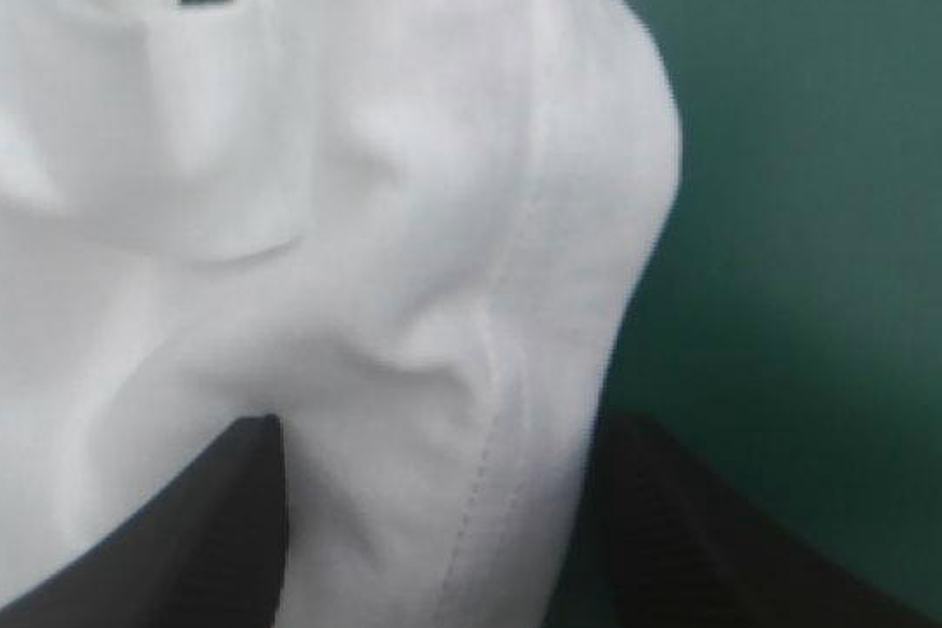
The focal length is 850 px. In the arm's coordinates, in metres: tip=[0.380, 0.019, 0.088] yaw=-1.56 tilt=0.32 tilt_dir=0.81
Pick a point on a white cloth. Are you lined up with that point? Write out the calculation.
White cloth: at (310, 137)
Going straight down, the gripper lands at: (438, 478)
Gap right in the picture ≈ -0.019 m
Gap up in the picture ≈ 0.048 m
Picture right, in the arm's axes = (cos(yaw), sin(yaw)) = (cos(-1.56), sin(-1.56)) = (0.011, -1.000)
Picture up, in the arm's axes = (-sin(yaw), cos(yaw)) = (1.000, 0.011)
Move = gap right × picture right + gap up × picture up = -0.019 × (0.011, -1.000) + 0.048 × (1.000, 0.011) = (0.048, 0.020) m
New position = tip + move = (0.380, 0.019) + (0.048, 0.020) = (0.428, 0.039) m
Length of the move = √(0.048² + 0.020²) = 0.052 m
Lined up (within 0.02 m)? 0.052 ≥ 0.02, so no
